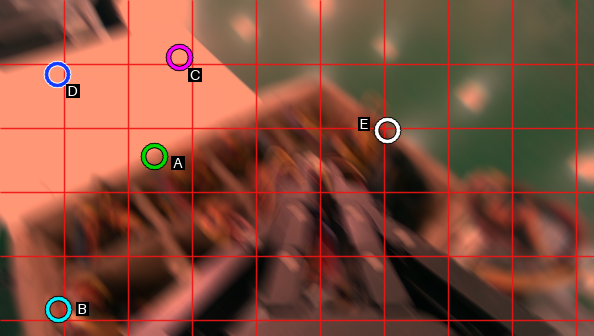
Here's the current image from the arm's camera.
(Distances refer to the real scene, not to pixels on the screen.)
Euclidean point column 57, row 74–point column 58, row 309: 79 cm
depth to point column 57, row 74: 79 cm
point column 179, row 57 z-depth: 86 cm
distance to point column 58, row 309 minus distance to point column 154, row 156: -10 cm
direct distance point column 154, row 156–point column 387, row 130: 28 cm
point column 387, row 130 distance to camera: 39 cm
